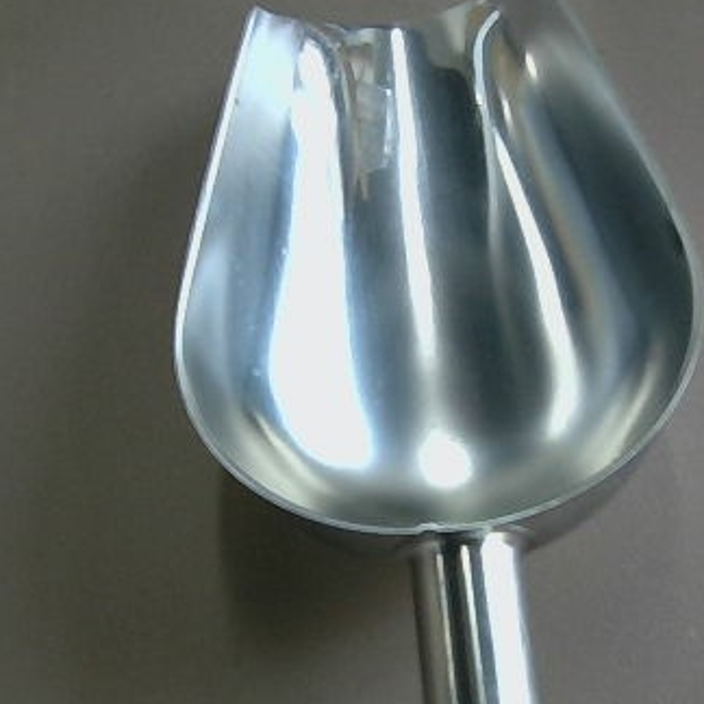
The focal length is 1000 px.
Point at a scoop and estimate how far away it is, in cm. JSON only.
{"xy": [435, 335], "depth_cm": 20.4}
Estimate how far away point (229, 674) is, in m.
0.206
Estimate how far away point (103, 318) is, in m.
0.235
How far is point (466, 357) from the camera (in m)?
0.201
